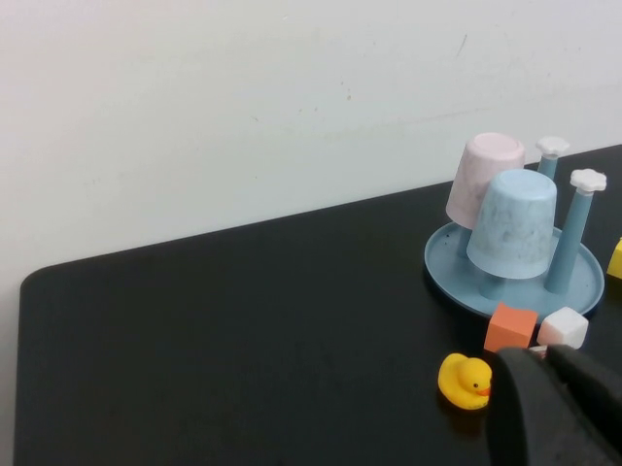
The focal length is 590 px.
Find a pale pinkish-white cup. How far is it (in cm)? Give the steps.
Position in the image: (493, 152)
Endpoints: (447, 213), (509, 136)
Size in pixels = √((509 − 447)² + (213 − 136)²) = 99 px
Real size ≈ 10.0 cm
Depth = focal length × real size / size in pixels = 590 × 10.0 / 99 = 59.6 cm
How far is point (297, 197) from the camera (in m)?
0.742
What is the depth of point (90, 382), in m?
0.508
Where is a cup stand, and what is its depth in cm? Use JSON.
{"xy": [454, 274], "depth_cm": 64.6}
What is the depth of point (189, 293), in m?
0.604
